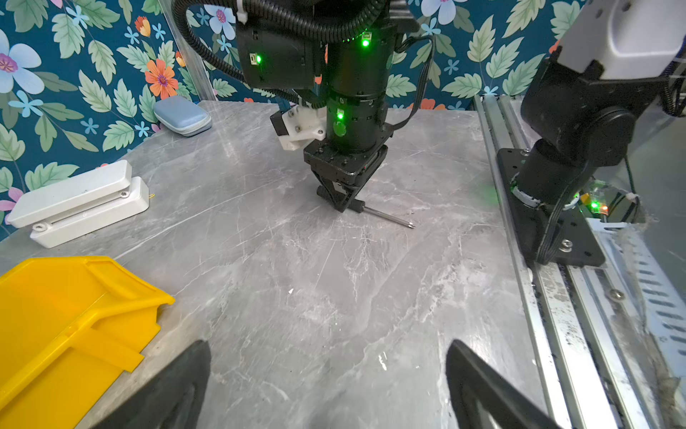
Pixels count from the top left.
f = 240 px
if the hand moves 7 in straight ahead, does it still fall short of the thin shaft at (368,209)
yes

Which side of the fingers is the bin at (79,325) on, and how far over? Report lengths in inches.
7.7 in left

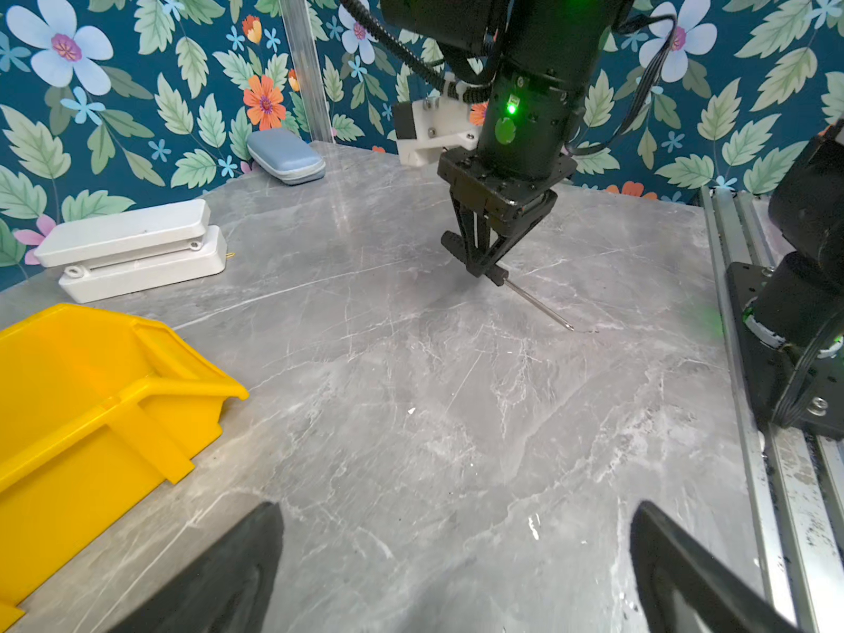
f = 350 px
if the hand moves 4.4 in straight ahead, does it still fall short of the bin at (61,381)
yes

Which side of the fingers is the thin shaft on, and how far over? Report lengths in inches.
4.0 in right

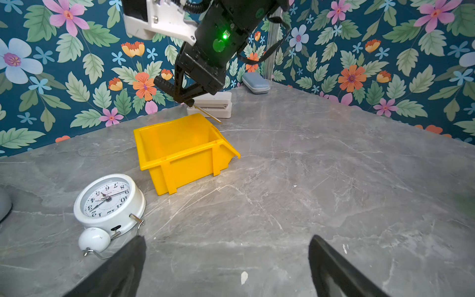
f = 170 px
if the hand moves 10 in straight ahead, does it still fall short of the white alarm clock
no

Which side of the fingers is the thin shaft at (220,122) on, and how far over? Report lengths in inches.
1.0 in left

